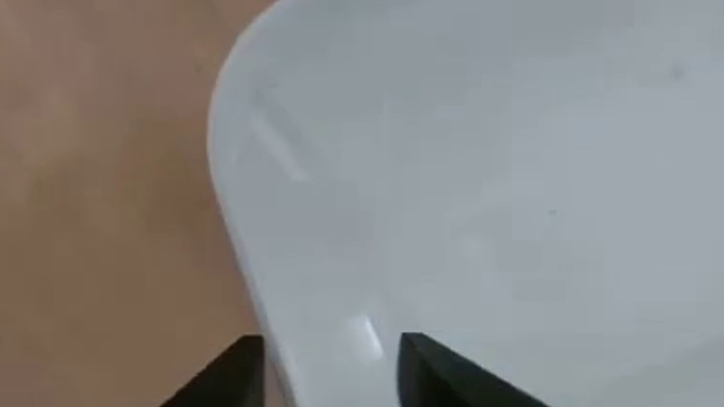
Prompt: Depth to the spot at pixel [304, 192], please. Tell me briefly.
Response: Somewhere near 0.175 m.

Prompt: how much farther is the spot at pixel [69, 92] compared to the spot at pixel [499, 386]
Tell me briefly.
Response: By about 0.071 m.

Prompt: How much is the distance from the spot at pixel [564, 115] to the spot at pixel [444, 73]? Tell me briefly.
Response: It comes to 0.041 m.

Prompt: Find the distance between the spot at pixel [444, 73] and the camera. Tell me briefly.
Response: It's roughly 0.187 m from the lens.

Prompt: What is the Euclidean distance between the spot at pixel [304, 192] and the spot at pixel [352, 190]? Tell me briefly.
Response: The distance is about 0.014 m.

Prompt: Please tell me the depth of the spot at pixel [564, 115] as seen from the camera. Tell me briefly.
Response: The camera is 0.201 m from the spot at pixel [564, 115].

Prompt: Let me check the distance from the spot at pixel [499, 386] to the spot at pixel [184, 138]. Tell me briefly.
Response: It comes to 0.113 m.

